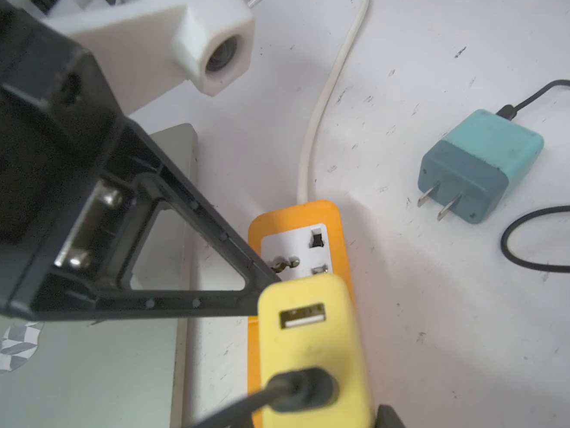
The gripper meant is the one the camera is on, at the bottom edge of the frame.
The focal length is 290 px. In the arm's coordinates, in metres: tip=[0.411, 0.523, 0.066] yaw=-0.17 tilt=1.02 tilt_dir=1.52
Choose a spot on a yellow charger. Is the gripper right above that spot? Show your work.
Yellow charger: pixel (308, 348)
Where the gripper would land: (288, 421)
Offset right in the image ≈ 0.010 m
Offset up in the image ≈ 0.016 m
Image right, in the arm's axes = (cos(yaw), sin(yaw)) = (cos(-0.17), sin(-0.17)) = (0.986, -0.169)
Image up, in the arm's axes = (-sin(yaw), cos(yaw)) = (0.169, 0.986)
Move = offset right · image right + offset up · image up = 0.010 · (0.986, -0.169) + 0.016 · (0.169, 0.986) = (0.013, 0.014) m
New position = tip + move = (0.411, 0.523) + (0.013, 0.014) = (0.424, 0.537) m
Distance to move = √(0.013² + 0.014²) = 0.019 m
Lined up (within 0.02 m)? 0.019 < 0.02, so yes
